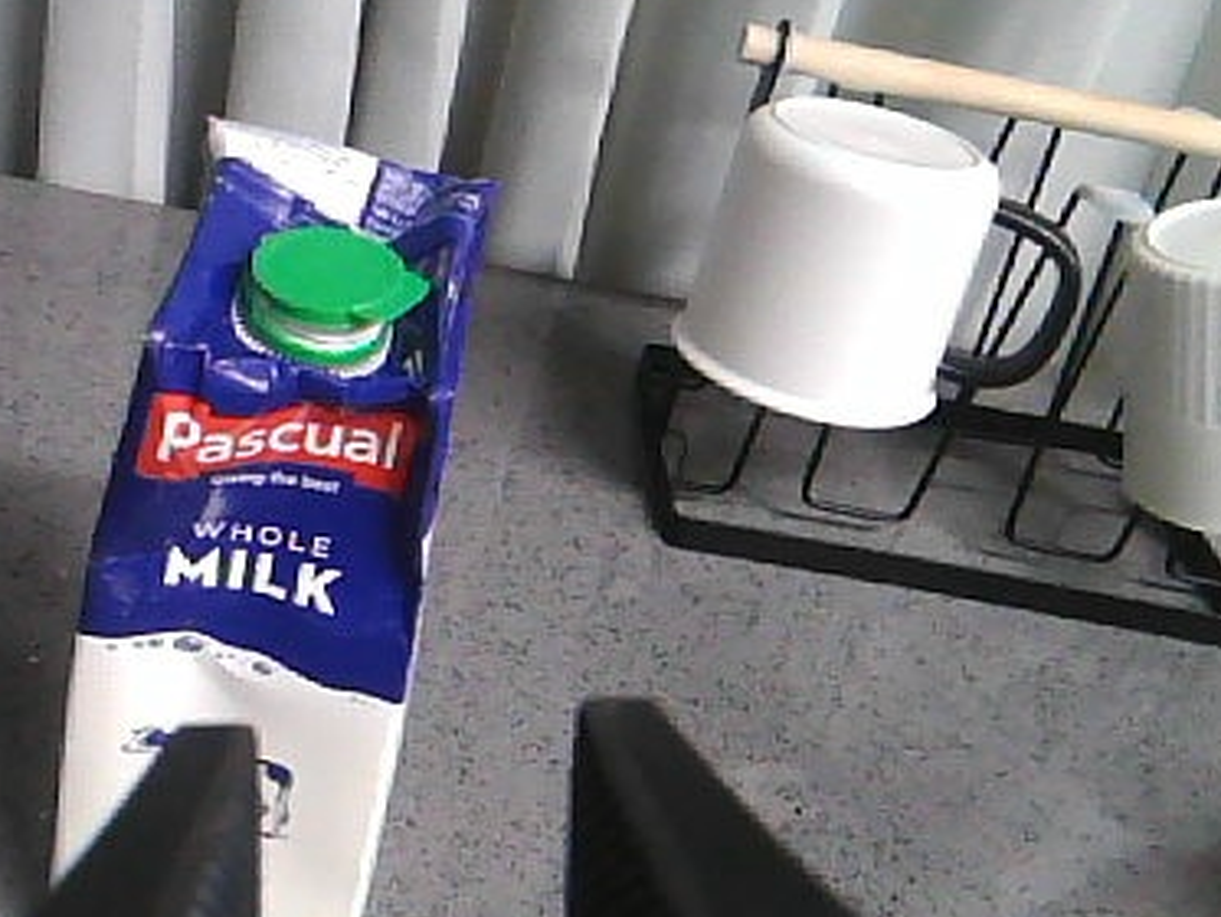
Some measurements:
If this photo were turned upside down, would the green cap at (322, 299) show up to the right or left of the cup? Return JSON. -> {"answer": "right"}
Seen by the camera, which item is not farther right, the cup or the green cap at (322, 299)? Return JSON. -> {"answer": "the green cap"}
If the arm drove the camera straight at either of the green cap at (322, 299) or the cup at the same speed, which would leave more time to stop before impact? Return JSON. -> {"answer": "the cup"}
